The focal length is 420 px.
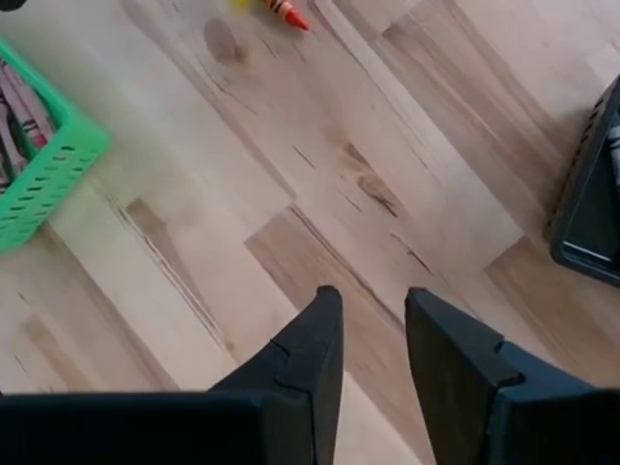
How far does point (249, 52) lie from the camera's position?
253 millimetres

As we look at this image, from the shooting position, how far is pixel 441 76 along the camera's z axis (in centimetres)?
23.8

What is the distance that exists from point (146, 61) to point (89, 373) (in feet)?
0.648

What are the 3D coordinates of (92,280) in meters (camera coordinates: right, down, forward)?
(-0.135, 0.030, 0.270)

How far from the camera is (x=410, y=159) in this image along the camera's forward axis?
0.242 metres

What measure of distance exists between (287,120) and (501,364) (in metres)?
0.212

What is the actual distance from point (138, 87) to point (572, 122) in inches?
10.19

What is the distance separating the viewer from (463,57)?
0.236 meters

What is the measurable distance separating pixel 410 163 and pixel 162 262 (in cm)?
16.2

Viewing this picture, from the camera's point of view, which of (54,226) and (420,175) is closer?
(420,175)

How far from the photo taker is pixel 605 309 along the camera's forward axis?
22.8cm

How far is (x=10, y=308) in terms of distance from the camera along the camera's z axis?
278 mm

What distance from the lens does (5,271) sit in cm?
27.8

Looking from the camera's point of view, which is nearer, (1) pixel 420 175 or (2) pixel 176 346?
(1) pixel 420 175

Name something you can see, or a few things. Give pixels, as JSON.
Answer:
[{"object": "black tray", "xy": [578, 237]}]

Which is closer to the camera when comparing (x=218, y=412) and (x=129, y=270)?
(x=218, y=412)

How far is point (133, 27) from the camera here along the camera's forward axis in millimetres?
263

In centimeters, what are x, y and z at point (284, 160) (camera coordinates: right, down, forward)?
(-1.4, -4.3, 25.2)
